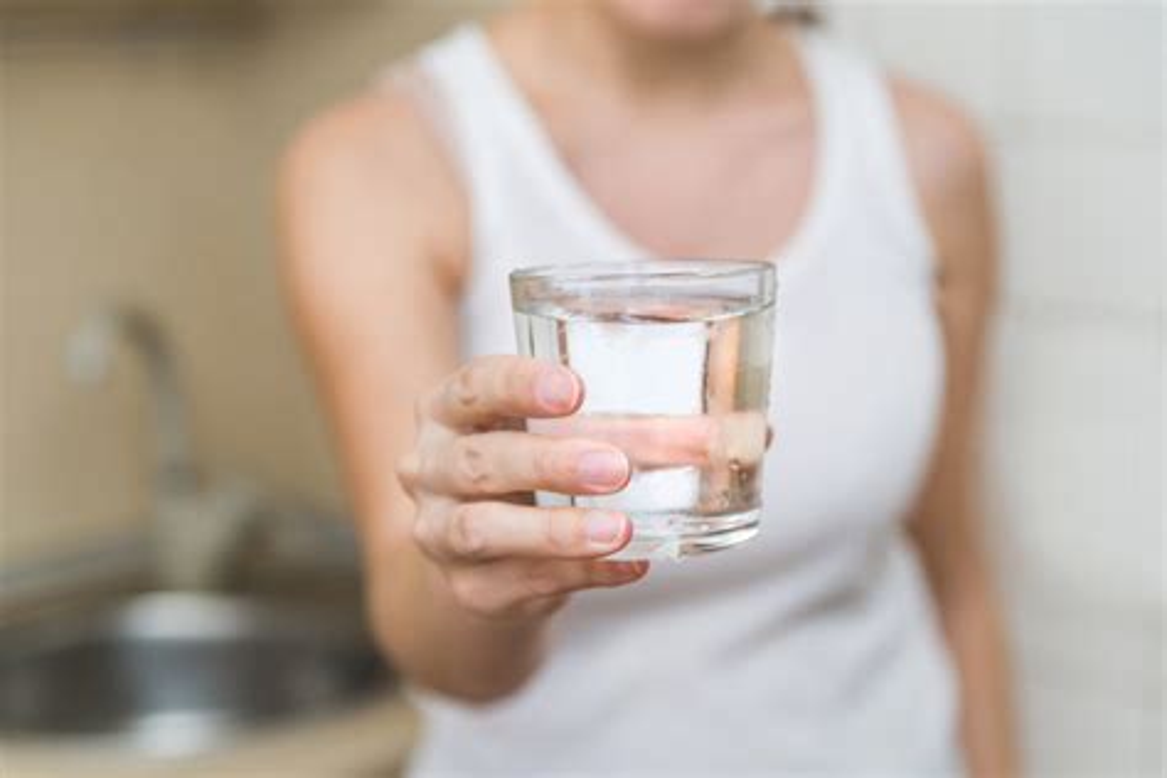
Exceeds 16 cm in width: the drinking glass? no
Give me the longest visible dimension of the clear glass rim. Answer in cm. 8.4
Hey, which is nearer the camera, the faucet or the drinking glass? drinking glass
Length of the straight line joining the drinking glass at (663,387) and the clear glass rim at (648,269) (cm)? 4.1
